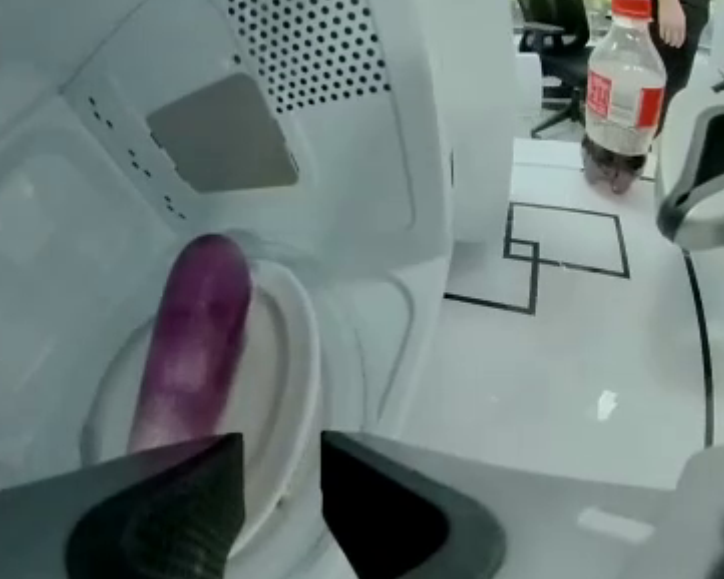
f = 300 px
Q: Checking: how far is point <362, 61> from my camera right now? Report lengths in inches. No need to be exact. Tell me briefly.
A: 4 in, roughly.
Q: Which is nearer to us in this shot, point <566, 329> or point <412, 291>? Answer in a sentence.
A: That's point <412, 291>.
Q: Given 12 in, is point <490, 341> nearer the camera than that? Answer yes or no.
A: Yes.
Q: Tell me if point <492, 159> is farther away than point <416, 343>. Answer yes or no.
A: Yes.
